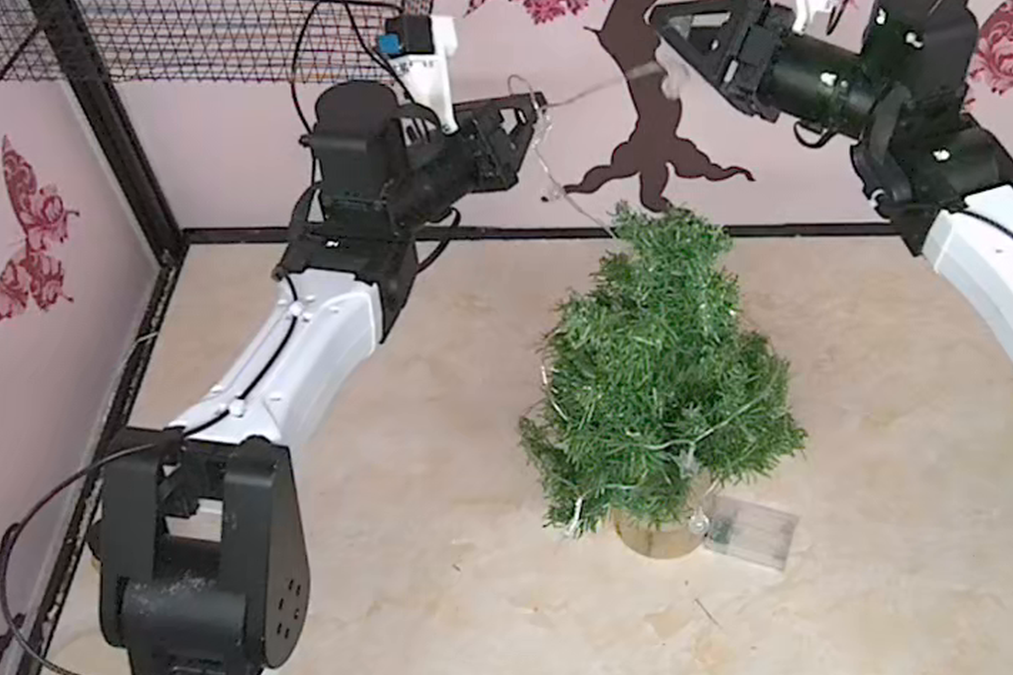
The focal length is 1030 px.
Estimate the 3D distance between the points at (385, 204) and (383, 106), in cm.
6.7
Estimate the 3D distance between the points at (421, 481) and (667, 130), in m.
0.483
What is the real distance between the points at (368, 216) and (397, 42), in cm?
14.7
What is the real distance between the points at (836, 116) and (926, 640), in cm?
47.9
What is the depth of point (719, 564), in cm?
96.9
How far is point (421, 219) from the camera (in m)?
0.784
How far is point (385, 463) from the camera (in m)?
1.042
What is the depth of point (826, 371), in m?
1.112
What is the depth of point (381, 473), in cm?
102.9
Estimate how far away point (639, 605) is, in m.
0.941
